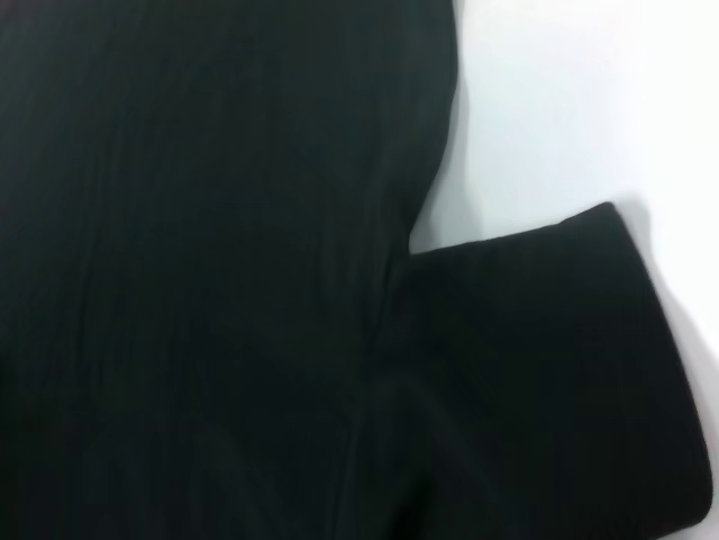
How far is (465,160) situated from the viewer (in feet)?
0.934

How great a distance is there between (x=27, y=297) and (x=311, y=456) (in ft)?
0.922

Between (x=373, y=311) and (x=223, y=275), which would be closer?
(x=373, y=311)

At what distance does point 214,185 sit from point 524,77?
0.184m

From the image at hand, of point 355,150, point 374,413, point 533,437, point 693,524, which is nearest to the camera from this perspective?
point 693,524

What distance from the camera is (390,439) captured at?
254 mm

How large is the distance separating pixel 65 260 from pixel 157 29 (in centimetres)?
17.6

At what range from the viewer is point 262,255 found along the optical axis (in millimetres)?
337

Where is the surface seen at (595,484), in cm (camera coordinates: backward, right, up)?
(-21.0, 7.0, -6.5)

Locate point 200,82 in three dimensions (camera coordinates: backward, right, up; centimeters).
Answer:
(-43.0, -10.4, 11.9)

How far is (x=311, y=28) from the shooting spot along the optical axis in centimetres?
38.0

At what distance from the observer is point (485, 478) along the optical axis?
0.229 metres

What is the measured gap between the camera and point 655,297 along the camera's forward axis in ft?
0.719

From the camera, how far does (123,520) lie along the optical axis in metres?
0.329

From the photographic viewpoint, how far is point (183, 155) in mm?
412

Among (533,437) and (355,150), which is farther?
(355,150)

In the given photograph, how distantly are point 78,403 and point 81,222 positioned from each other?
0.431ft

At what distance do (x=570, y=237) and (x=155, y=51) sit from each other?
1.156 feet

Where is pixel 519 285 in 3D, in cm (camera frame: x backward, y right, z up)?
(-24.8, 5.6, -0.5)

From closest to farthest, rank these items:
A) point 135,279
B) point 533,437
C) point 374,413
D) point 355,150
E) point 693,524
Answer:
1. point 693,524
2. point 533,437
3. point 374,413
4. point 355,150
5. point 135,279

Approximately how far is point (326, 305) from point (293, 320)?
1.9 cm

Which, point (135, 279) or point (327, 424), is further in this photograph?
point (135, 279)

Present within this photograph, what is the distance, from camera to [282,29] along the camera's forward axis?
1.302ft
